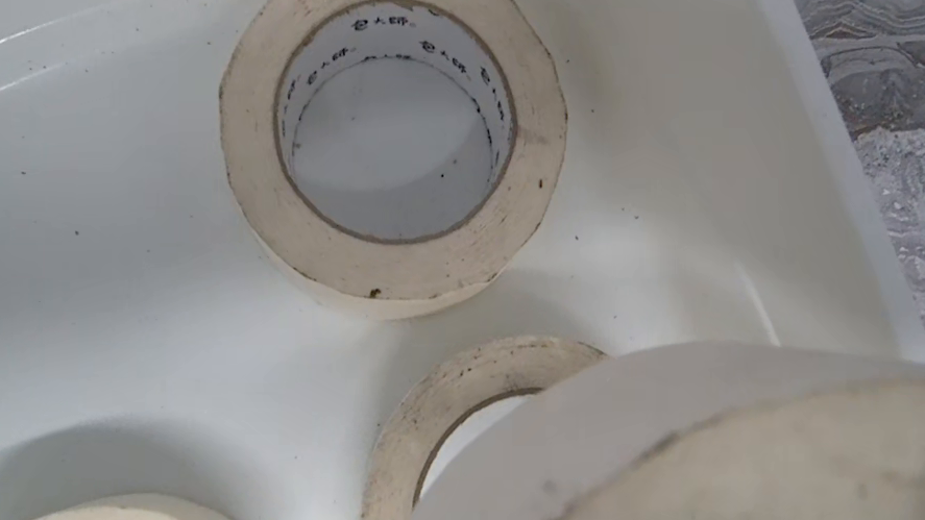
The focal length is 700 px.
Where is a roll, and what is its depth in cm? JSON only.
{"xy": [379, 2], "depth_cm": 24.4}
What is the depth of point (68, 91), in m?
0.263
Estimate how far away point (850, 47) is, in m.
0.278
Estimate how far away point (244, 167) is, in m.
0.231
